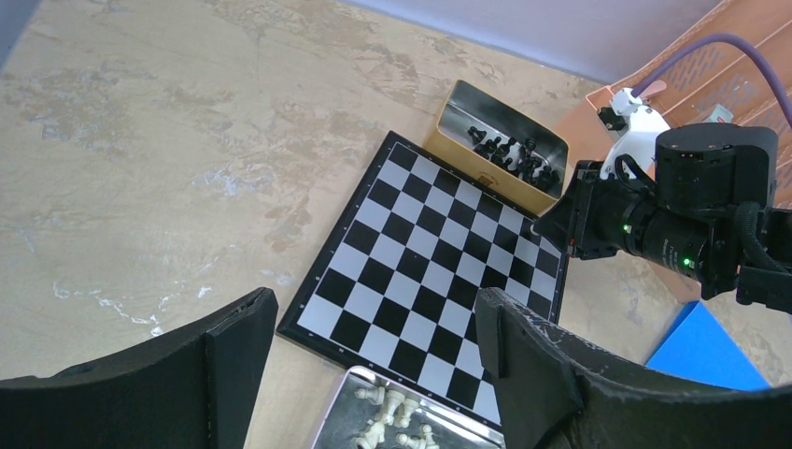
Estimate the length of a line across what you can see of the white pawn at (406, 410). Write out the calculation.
Real span ~ 2.7 cm
Edges: (399, 426), (413, 399)
Span in the image = sqrt((413 - 399)**2 + (426 - 399)**2) = 30 px
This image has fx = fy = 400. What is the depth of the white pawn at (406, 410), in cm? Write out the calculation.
Distance from the camera = focal length * real span / span in the image = 400 * 2.7 / 30 = 36.0 cm
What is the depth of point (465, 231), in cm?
48.0
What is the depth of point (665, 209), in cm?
31.5
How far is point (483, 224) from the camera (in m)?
0.50
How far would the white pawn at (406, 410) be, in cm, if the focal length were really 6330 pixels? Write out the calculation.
Distance from the camera = focal length * real span / span in the image = 6330 * 2.7 / 30 = 569.7 cm
